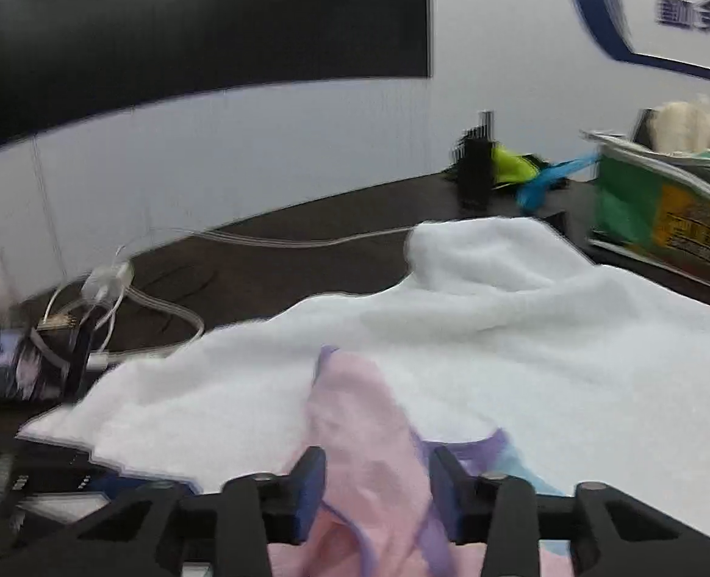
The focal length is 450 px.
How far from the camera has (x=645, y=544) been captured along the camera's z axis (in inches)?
2.13

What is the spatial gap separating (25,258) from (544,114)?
2.669m

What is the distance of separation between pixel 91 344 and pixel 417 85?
237.1 cm

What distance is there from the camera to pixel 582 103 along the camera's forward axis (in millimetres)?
2174

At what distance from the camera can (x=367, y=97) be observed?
7.138 ft

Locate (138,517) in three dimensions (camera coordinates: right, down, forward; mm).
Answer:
(-44, 44, 74)

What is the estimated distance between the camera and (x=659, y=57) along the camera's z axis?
1.758 m

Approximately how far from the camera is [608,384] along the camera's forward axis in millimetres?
300

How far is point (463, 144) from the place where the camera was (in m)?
0.691

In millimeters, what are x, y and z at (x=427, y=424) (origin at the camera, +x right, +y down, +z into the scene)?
(46, 86, 278)

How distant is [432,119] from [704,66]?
1567 mm

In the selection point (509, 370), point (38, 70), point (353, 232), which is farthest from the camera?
point (38, 70)

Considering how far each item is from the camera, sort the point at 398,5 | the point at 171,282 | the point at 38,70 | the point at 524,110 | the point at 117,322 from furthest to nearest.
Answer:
the point at 524,110 → the point at 398,5 → the point at 38,70 → the point at 171,282 → the point at 117,322

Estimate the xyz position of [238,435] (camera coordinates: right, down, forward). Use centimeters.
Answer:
(-7.7, 9.4, 27.8)

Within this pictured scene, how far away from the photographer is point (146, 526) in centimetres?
6.8

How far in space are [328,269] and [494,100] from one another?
2425mm

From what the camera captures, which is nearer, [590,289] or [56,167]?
[590,289]

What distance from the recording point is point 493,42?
2.346 metres

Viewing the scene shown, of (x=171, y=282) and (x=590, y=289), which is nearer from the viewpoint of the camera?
(x=590, y=289)

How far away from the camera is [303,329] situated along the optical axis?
1.157 ft

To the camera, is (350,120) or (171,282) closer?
(171,282)

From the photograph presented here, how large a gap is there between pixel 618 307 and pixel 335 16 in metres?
2.057

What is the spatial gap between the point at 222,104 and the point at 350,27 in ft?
2.462
